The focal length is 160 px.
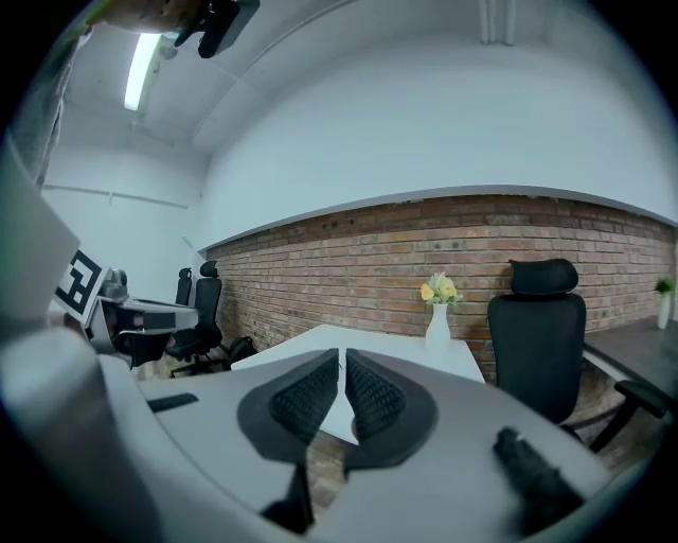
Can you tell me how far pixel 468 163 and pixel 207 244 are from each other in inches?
105.28

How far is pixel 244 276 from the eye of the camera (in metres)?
1.48

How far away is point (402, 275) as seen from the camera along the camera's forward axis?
762 millimetres

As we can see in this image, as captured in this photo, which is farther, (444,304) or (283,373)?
(444,304)

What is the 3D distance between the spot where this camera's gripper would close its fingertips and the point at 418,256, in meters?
0.74

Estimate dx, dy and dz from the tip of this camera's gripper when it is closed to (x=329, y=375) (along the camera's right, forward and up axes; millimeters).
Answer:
(0, -12, -14)

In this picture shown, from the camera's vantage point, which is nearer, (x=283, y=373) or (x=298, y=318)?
(x=283, y=373)

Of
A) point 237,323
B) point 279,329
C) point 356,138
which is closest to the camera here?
point 356,138

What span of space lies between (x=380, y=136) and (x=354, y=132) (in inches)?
6.86

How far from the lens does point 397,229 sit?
2.524ft

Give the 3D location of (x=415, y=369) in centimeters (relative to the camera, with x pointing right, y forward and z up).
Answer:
(4.2, 7.7, -5.3)

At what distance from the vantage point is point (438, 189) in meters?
0.56

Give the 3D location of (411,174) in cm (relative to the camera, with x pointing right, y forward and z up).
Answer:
(30.7, 59.9, 43.5)

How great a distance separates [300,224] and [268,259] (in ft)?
1.42

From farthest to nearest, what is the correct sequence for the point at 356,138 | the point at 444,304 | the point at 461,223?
the point at 356,138 → the point at 461,223 → the point at 444,304

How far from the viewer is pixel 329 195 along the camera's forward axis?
801 mm

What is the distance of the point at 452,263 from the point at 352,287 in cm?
53.0

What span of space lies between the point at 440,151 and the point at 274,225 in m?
1.09

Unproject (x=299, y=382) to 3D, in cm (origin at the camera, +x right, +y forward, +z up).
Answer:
(-2.1, 6.9, -5.4)

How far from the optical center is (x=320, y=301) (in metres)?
1.00

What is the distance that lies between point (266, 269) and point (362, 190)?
1003mm

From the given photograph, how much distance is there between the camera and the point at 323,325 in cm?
97.7

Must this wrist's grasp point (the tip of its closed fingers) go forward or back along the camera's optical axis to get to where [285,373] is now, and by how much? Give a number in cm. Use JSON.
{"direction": "back", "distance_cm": 3.3}

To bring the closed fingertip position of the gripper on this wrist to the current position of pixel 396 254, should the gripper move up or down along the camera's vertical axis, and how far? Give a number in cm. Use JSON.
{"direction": "up", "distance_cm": 15.4}

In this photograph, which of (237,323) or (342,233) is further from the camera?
(237,323)

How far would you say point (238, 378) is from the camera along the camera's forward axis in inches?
2.46

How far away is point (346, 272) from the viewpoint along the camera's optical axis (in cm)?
91.3
